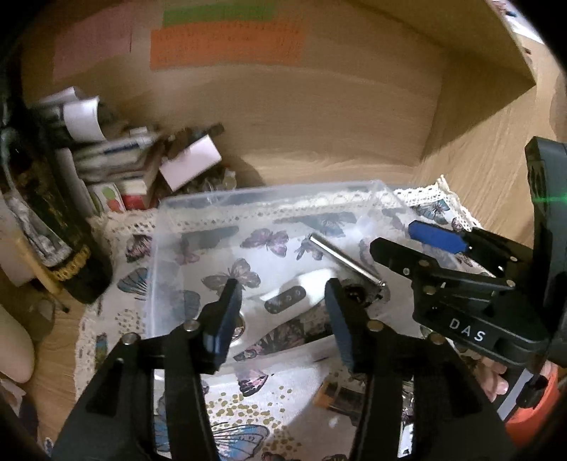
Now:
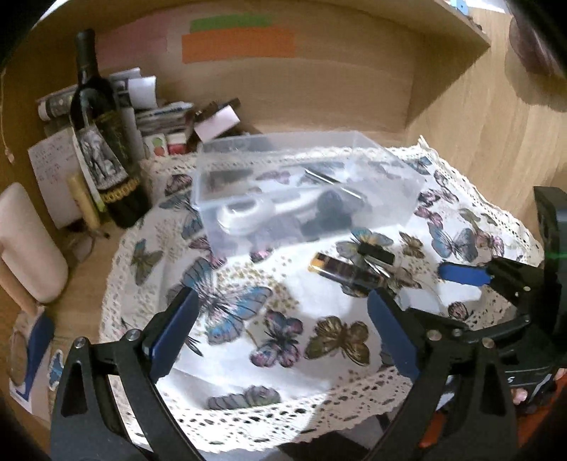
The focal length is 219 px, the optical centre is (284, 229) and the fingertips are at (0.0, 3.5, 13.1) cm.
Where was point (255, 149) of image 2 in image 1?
[242, 202]
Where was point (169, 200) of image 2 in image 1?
[129, 278]
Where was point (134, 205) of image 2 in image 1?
[88, 278]
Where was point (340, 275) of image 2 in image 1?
[353, 407]
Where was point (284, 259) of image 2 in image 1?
[282, 389]
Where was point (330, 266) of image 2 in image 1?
[341, 397]
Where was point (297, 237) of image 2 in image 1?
[299, 356]
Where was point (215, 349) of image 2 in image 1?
out of view
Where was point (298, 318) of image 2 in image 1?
[301, 459]
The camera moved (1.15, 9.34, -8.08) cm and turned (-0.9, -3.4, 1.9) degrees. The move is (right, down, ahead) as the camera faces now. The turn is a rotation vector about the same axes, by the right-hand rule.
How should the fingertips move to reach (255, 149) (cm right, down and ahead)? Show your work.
Match in image 1: (242, 202)
Lens distortion: too large to triangulate
Depth by eye ≈ 32.4 cm
Right of the camera ≈ -4.5 cm
Down from the camera ≈ -12.4 cm
Offset = (right, down, depth) - fingertips = (-4.5, -12.4, 32.4) - (0.0, 3.5, 13.1) = (-4.5, -15.9, 19.3) cm
Between the fingers? no
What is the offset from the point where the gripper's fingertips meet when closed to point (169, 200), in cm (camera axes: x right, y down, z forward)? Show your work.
Match in image 1: (129, 278)
Lens distortion: too large to triangulate
Depth by eye ≈ 27.5 cm
Right of the camera ≈ -16.1 cm
Down from the camera ≈ -4.0 cm
Offset = (right, down, depth) - fingertips = (-16.1, -4.0, 27.5) - (0.0, 3.5, 13.1) = (-16.1, -7.5, 14.4) cm
Between the fingers? no
